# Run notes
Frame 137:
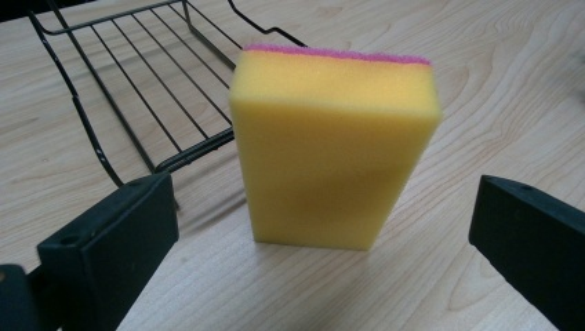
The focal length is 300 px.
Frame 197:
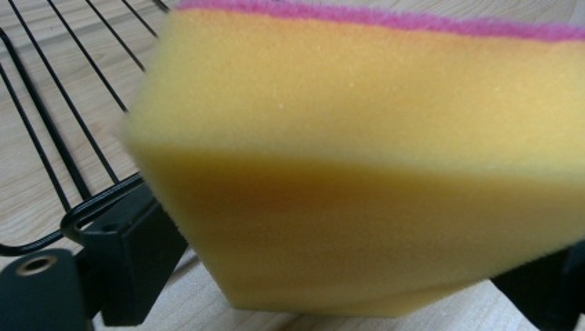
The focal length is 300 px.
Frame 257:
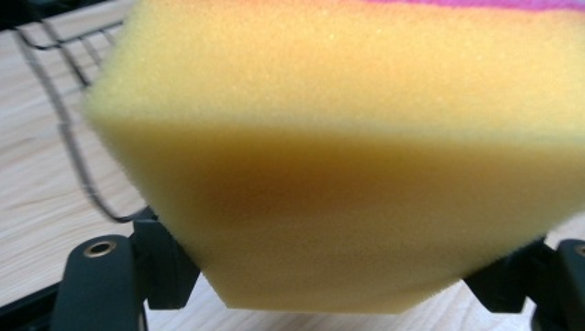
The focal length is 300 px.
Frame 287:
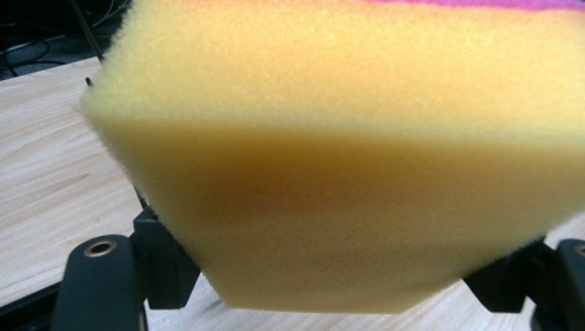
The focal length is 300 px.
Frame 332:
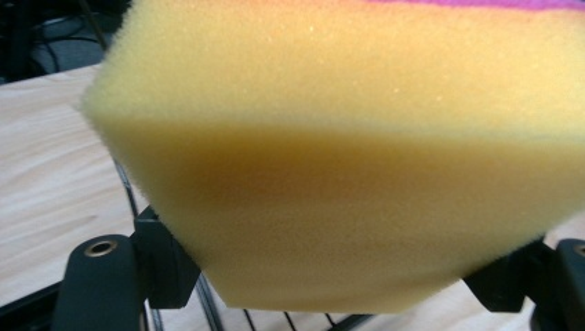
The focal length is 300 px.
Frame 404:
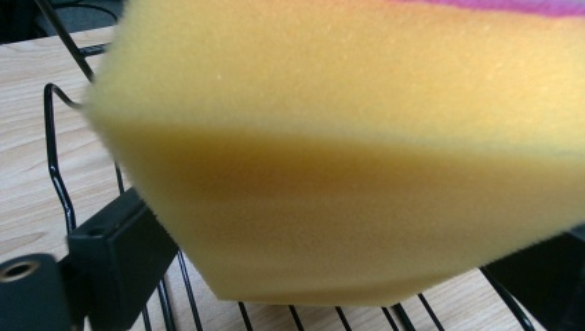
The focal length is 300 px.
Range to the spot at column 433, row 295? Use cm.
15.9 cm
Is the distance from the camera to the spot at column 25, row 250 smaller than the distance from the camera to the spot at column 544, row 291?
no
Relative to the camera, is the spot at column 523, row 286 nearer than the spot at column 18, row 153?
yes
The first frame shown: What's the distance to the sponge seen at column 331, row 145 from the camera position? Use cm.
10.8 cm
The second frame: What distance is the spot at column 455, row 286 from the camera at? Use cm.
6.7 cm
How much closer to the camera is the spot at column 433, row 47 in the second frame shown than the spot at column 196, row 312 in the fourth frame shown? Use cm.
15.0 cm
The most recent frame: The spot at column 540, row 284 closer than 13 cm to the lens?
yes
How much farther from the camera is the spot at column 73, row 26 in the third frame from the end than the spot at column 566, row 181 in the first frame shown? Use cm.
125.8 cm
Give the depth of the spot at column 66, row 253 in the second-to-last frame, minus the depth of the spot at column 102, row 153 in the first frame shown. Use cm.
5.0 cm
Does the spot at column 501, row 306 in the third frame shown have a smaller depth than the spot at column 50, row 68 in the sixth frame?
yes
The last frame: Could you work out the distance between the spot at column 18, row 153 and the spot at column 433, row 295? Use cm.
26.0 cm
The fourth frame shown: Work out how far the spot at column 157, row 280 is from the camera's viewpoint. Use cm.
7.6 cm
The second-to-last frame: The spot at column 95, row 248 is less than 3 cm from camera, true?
no
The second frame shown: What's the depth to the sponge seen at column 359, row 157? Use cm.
3.6 cm
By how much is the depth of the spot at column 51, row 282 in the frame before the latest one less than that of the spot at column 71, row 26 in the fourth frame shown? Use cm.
129.1 cm
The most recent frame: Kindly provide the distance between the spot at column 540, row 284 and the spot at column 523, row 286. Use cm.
0.4 cm
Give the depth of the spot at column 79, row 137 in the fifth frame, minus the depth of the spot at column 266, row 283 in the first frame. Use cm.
8.3 cm
